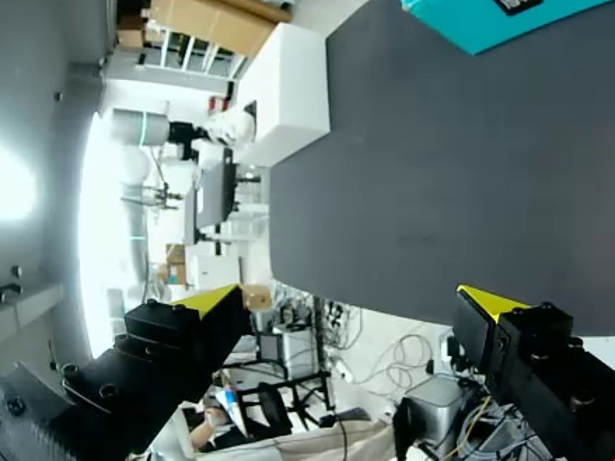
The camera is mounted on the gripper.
Q1. What's the distance from my viewpoint to point (293, 9)? (in centimeters) Just the number.
A1. 282.4

Q2. Please tell me the depth of point (259, 187) as seen from the camera. (in centimeters) Just the number.
A2. 307.7

Q3. Identify the one closer to the camera: point (401, 313) or point (554, 175).
A3. point (554, 175)

Q4. Camera distance of point (563, 161)? (in centimeters) Just the number.
A4. 24.6

Q5. Which is farther out, point (385, 77) or point (317, 51)?
A5. point (317, 51)

